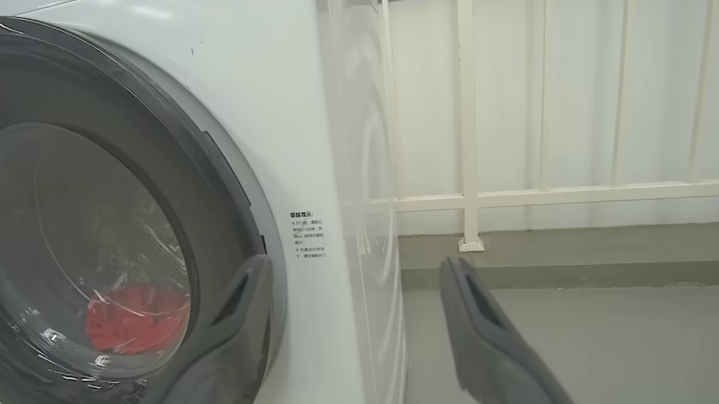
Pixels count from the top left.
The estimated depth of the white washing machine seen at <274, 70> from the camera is 35.1 centimeters.
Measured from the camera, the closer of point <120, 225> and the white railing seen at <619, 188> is point <120, 225>.
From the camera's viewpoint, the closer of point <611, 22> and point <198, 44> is point <198, 44>.
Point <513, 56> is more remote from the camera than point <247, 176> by 87.6 centimeters.
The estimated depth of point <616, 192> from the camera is 120.7 centimeters.
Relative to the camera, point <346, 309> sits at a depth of 40.2 centimeters.
